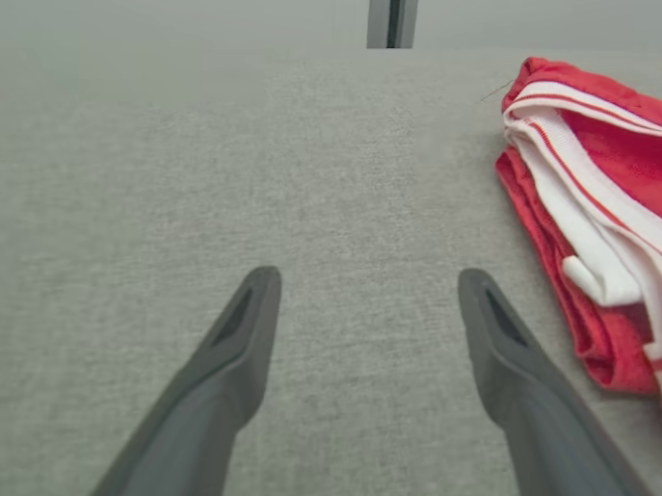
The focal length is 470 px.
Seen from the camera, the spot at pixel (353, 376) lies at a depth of 14.7 cm.
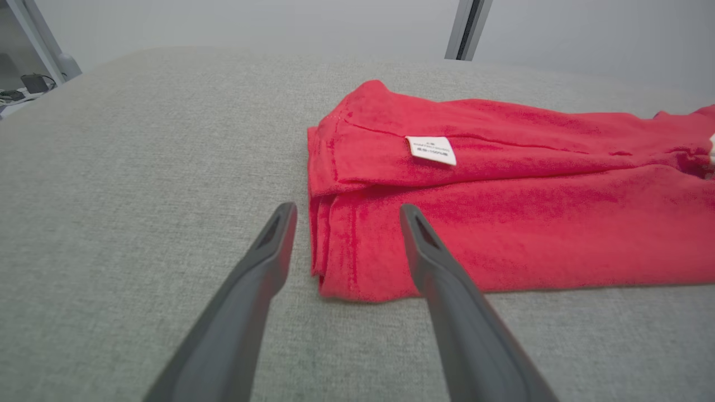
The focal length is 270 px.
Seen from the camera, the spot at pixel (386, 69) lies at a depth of 32.6 cm.
